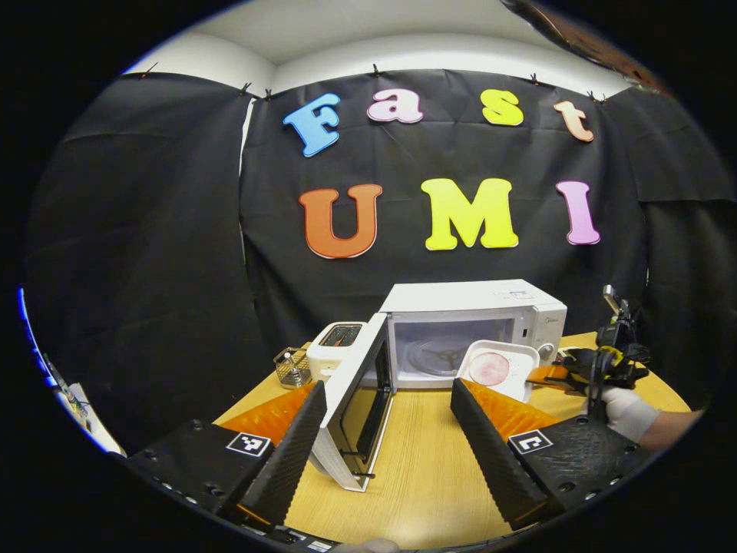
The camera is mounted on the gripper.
Prompt: How far does the toaster at 337,349 sit from the swung-out door at 358,400? A rough figure will do. Spell it out.
Response: twenty-two centimetres

Prompt: How far does the spot at pixel 366,319 sit from the spot at pixel 420,458? A rough figure will do. Spell it out.
Response: sixty-one centimetres

Prompt: How far does the spot at pixel 389,448 sit from the spot at pixel 332,241? A rough figure will do. Spell it out.
Response: seventy-four centimetres

Prompt: How far does the spot at pixel 504,422 sit from the spot at pixel 269,300? A rough figure will do. Spell it out.
Response: ninety-six centimetres

